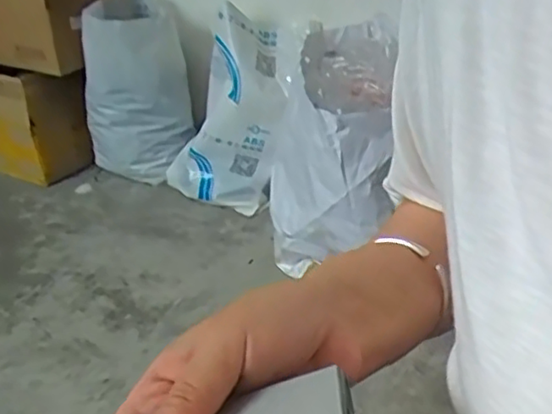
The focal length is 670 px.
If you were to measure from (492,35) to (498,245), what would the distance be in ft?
0.243

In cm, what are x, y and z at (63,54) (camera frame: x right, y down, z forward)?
(-51.9, -37.1, 163.7)

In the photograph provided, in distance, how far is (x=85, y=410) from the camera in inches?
50.01

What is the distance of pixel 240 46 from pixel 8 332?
860 mm

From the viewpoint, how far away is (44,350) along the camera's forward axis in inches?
55.58

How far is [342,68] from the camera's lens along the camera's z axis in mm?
1452

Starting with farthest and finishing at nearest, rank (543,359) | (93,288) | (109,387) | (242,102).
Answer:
1. (242,102)
2. (93,288)
3. (109,387)
4. (543,359)

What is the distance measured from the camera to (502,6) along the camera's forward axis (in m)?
0.233

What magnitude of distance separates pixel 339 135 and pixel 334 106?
0.119 meters

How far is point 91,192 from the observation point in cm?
180.7

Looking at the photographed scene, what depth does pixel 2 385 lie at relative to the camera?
131.1 centimetres

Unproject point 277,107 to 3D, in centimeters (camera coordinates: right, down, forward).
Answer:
(0.3, -26.1, 175.0)

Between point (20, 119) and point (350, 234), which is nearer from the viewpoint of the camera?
point (350, 234)

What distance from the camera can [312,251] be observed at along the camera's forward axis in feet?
5.113

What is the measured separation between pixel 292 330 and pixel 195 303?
1.274m

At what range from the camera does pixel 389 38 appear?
4.805 feet

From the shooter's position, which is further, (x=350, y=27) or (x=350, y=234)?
(x=350, y=27)

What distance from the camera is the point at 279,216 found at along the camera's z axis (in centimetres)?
150.5

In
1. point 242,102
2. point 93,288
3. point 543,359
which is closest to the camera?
point 543,359

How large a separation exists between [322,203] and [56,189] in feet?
2.558

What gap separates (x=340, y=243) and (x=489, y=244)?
1.128 meters

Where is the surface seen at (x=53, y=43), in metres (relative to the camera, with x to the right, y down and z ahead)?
(-0.525, -0.386, 1.587)

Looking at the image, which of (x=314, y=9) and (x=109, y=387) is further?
(x=314, y=9)
